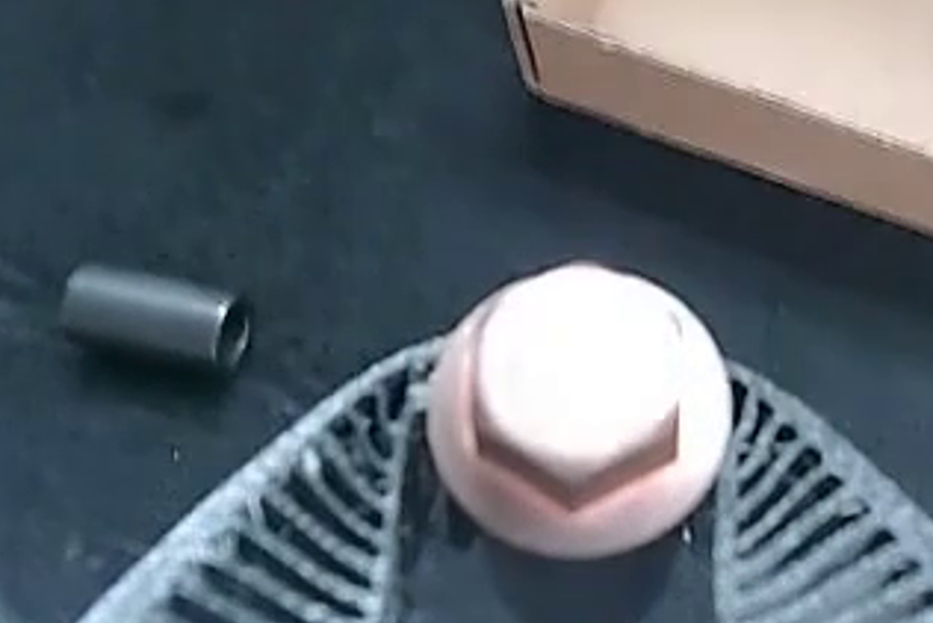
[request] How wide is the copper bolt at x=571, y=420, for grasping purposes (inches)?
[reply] 1.0 in.
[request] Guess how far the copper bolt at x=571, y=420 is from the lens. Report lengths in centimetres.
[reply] 10.6 cm.
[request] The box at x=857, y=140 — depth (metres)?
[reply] 0.256 m.
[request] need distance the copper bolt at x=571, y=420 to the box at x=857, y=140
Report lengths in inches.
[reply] 6.3 in.
